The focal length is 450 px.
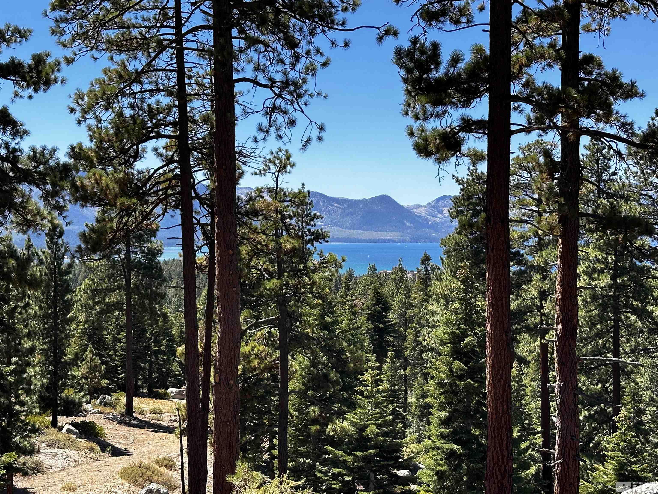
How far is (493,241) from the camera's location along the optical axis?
18.7ft

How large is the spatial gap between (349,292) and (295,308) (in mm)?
27109

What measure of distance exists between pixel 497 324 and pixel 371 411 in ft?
35.0

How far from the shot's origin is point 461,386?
1224cm

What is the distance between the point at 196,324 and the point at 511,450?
555cm

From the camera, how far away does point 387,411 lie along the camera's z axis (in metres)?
15.5

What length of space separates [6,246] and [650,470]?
17.1 metres

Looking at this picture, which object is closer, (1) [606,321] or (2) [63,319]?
(1) [606,321]

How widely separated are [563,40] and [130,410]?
83.0ft

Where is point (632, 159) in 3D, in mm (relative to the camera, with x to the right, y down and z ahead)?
(5354, -1541, 7926)

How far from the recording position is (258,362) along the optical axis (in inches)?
547

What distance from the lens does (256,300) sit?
20188mm

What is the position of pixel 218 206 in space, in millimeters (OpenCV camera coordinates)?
(-1665, -603, 6742)

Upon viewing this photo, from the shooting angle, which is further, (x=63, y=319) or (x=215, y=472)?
(x=63, y=319)

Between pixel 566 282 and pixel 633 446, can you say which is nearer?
pixel 566 282

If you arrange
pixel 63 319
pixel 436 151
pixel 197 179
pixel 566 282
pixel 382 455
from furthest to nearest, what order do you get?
pixel 63 319
pixel 382 455
pixel 197 179
pixel 566 282
pixel 436 151

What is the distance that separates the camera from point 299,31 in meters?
6.77

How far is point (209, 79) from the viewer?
8.09m

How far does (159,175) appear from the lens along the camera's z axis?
8.16 metres

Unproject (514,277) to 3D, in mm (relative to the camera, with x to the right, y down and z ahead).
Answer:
(6497, 1053, 15711)

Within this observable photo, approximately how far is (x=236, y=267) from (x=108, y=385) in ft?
113

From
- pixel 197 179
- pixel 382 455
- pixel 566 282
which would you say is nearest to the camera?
pixel 566 282

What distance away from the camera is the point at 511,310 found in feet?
50.1
